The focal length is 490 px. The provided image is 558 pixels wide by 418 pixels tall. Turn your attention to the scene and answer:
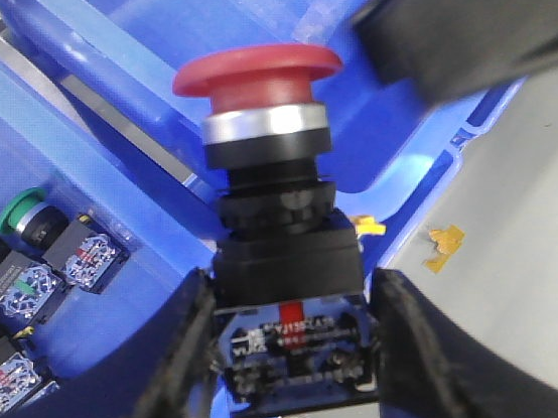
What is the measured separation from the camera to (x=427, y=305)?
102 mm

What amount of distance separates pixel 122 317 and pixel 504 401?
12.33 inches

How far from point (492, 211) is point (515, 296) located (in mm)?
199

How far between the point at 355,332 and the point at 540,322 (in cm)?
111.2

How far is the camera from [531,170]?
117.8 centimetres

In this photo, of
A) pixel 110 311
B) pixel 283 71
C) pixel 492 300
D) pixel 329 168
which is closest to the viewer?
pixel 283 71

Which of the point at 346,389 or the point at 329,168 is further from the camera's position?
the point at 329,168

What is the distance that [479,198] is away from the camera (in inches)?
45.64

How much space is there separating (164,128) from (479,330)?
993mm

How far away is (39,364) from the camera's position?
1.040ft

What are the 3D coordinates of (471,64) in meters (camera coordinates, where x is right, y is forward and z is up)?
(0.036, 0.092, 0.027)

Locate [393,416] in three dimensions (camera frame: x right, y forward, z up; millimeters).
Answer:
(23, 102, -42)

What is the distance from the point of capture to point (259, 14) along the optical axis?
425 millimetres

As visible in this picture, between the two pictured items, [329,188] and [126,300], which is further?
[126,300]

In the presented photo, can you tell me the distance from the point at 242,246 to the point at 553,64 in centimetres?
6.9

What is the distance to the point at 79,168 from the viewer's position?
20.7 centimetres

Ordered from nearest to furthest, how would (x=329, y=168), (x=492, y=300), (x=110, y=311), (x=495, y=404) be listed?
(x=495, y=404) < (x=110, y=311) < (x=329, y=168) < (x=492, y=300)

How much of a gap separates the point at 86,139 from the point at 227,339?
0.449 ft

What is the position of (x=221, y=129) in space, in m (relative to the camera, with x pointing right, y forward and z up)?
(-0.012, 0.103, 0.017)

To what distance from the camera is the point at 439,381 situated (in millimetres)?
76

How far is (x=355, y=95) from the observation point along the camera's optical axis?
414mm

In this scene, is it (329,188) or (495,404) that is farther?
(329,188)

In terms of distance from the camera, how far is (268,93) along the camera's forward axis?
101mm
